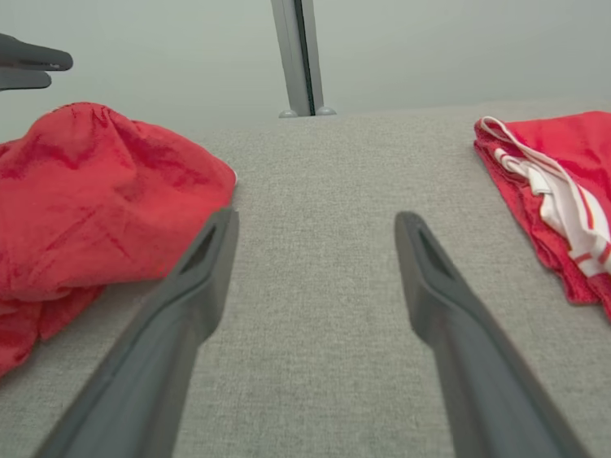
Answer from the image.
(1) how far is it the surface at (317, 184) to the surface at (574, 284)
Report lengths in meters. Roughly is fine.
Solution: 0.18m
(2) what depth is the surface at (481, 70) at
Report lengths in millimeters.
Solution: 633mm
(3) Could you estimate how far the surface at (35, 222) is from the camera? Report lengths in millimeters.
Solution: 188mm
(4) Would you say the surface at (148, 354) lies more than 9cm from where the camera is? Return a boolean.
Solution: false
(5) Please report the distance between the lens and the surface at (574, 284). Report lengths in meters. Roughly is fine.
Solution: 0.20m
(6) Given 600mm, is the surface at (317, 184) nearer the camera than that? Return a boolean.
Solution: true
